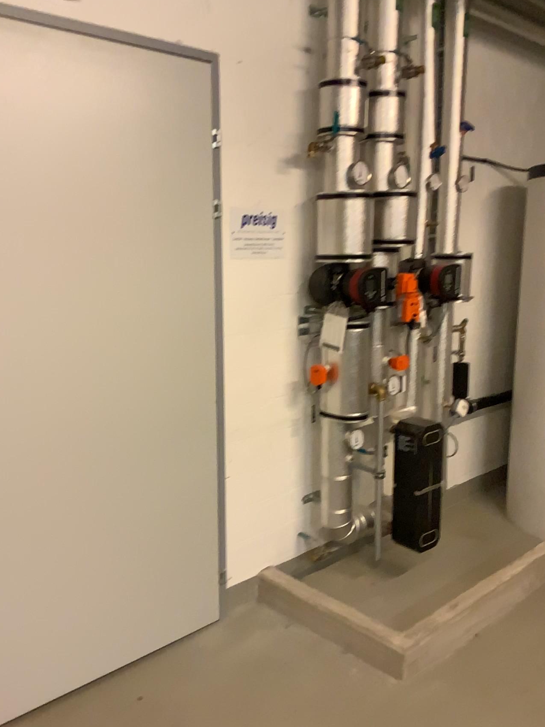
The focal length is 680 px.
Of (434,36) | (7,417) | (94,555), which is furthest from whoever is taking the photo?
(434,36)

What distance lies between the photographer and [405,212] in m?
2.94

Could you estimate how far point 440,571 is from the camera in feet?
10.7

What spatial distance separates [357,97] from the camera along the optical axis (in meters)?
2.72

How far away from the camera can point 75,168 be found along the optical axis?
7.12ft

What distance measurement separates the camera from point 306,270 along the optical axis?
9.71ft

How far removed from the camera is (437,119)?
3309mm

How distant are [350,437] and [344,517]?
0.42 m

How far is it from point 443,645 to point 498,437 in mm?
1997

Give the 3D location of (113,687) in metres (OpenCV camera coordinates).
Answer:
(-0.58, 1.17, 2.48)

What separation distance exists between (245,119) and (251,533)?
173cm

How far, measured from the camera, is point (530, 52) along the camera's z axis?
13.4 feet

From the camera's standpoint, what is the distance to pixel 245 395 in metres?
2.84

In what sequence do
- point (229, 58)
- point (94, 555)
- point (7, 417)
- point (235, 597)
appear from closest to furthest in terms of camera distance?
point (7, 417) < point (94, 555) < point (229, 58) < point (235, 597)

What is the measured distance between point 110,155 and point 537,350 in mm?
2437

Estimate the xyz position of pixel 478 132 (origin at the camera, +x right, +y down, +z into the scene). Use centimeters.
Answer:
(120, -134, 393)

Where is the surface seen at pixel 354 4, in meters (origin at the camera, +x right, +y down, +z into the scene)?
(0.32, -1.41, 2.66)

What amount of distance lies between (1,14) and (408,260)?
6.04 ft

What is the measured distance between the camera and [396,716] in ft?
7.49

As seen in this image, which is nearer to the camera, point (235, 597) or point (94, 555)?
point (94, 555)

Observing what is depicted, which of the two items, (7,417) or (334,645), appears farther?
(334,645)

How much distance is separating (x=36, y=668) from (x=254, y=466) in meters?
1.12

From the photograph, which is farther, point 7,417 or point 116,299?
point 116,299
